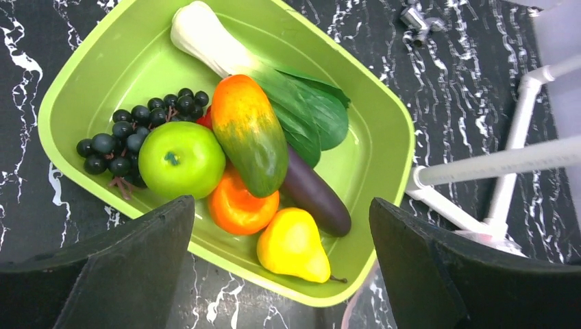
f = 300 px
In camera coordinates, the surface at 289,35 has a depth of 14.4 inches.
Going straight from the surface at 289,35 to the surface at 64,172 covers 11.0 inches.
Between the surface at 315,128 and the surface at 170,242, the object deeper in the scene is the surface at 315,128.
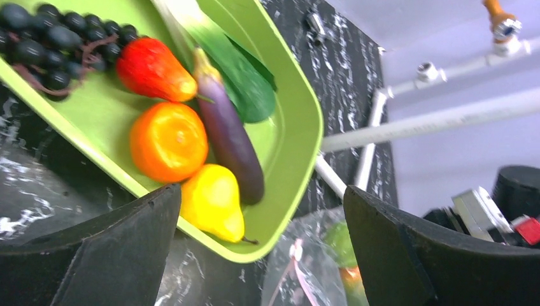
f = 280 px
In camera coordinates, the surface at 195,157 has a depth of 11.3 inches.
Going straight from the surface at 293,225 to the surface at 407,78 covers 27.0 inches.
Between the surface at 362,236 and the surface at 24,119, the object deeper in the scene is the surface at 24,119.
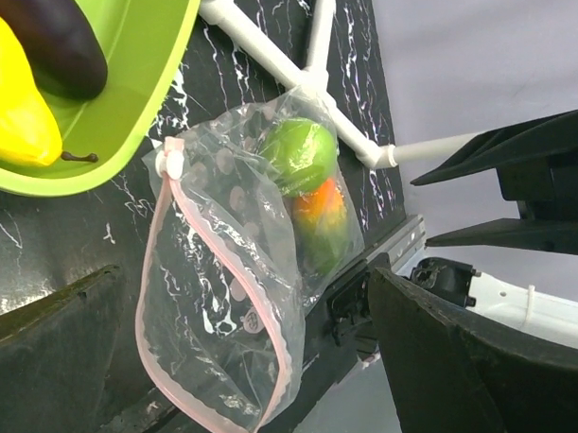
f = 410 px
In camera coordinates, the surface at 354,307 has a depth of 22.9 inches.
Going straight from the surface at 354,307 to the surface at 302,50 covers 13.9 inches.
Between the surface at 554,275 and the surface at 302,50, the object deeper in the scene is the surface at 554,275.
